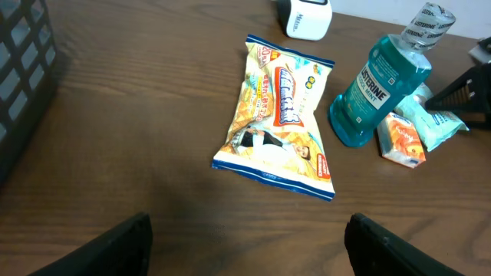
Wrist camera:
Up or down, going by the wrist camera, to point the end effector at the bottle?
up

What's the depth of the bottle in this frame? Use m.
0.261

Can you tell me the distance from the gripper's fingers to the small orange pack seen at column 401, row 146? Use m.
0.312

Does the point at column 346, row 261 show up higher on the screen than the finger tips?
no

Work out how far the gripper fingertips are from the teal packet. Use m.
0.402

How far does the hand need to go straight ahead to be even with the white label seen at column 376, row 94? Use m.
0.210

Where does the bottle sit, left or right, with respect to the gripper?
right

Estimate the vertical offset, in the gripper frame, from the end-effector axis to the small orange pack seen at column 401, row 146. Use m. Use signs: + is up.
-0.082

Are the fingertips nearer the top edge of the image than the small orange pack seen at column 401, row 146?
no

